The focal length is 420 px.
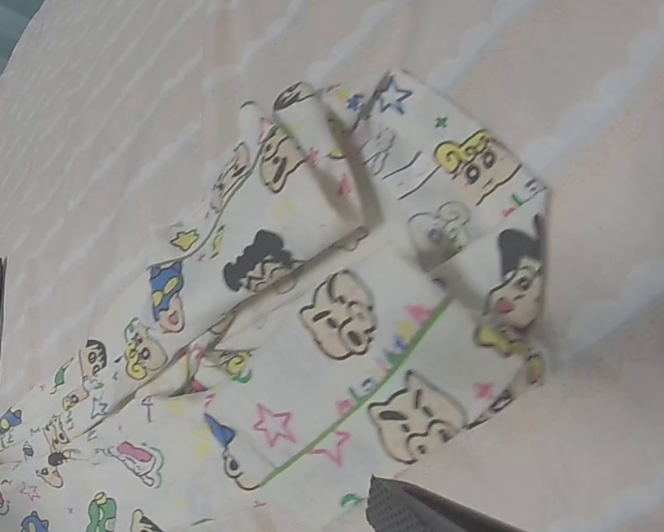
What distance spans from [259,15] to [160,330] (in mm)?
285

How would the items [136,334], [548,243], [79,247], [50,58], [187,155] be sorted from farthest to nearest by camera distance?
[50,58]
[79,247]
[187,155]
[136,334]
[548,243]

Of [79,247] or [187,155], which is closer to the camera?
[187,155]

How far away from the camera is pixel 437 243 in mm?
236

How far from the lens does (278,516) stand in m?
0.234

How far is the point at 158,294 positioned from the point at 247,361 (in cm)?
8.8

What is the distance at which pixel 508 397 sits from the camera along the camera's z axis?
0.653 ft

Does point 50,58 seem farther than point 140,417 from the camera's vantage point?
Yes

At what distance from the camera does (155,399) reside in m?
0.280

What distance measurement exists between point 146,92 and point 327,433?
1.327ft

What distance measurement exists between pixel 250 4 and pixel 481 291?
0.320m

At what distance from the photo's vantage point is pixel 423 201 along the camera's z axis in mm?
245

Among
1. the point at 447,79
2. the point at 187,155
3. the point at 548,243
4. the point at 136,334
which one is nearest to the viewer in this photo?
the point at 548,243

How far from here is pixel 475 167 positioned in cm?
23.4

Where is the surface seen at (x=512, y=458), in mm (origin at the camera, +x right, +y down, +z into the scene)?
(89, 85, 194)

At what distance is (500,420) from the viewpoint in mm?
200

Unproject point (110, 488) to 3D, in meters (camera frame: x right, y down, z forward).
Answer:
(-0.168, 0.186, 0.287)

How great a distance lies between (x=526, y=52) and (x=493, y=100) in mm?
34

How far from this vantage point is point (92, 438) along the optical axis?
30.0 cm

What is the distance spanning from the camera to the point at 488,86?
9.35 inches

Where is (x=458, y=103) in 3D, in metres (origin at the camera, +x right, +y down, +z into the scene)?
(0.076, -0.090, 0.246)

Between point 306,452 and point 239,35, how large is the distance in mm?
342

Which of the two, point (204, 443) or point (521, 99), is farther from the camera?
point (204, 443)
